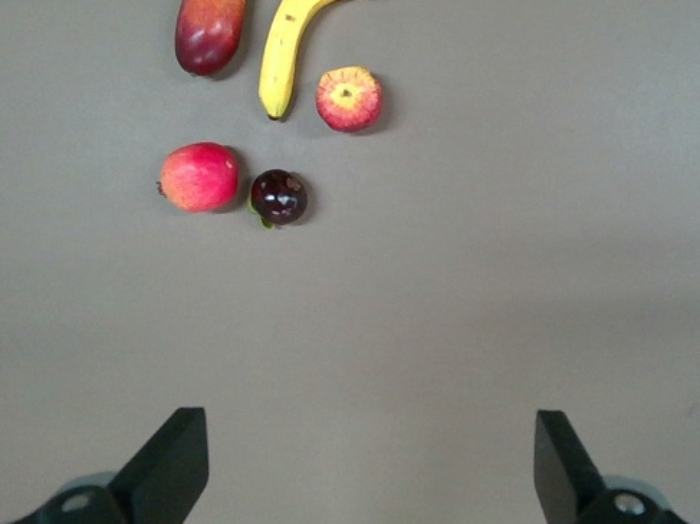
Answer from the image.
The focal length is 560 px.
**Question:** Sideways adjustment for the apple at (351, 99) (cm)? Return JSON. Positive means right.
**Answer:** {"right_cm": -4.5}

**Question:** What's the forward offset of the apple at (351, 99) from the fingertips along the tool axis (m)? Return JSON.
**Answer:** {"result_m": 0.417}

